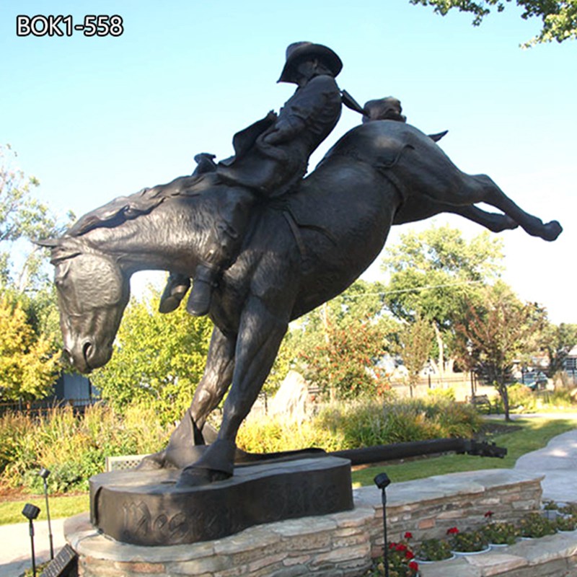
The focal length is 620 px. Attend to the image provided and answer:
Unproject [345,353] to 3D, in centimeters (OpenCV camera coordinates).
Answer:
(156, 176, 1694)

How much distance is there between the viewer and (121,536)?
11.3 feet

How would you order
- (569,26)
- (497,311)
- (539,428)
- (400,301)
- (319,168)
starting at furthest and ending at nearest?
1. (400,301)
2. (497,311)
3. (539,428)
4. (569,26)
5. (319,168)

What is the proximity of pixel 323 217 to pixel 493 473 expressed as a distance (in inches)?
124

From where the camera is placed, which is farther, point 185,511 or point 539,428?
point 539,428

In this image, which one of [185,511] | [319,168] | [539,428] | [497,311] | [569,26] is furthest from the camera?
[497,311]

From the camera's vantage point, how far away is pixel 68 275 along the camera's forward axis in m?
3.62

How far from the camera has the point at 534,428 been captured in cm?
1608

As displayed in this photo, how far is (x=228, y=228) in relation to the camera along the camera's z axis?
12.0 ft

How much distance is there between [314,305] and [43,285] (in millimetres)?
31302

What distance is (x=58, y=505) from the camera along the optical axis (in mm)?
8898

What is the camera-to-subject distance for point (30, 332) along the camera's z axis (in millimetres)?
16562

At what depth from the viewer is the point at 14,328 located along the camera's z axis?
14867 millimetres

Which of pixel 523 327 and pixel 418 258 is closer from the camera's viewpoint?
pixel 523 327

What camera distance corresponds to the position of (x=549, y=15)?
39.0 ft

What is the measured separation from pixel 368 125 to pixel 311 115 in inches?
26.2

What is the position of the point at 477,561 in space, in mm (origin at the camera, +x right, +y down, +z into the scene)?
(1277, 1848, 4203)

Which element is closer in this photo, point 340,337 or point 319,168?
point 319,168

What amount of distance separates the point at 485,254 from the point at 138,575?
4523 centimetres

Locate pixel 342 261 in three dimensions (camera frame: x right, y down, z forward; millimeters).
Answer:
(355, -176, 4047)

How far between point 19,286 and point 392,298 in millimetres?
26122

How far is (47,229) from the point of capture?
30.9m

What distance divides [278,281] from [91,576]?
194 centimetres
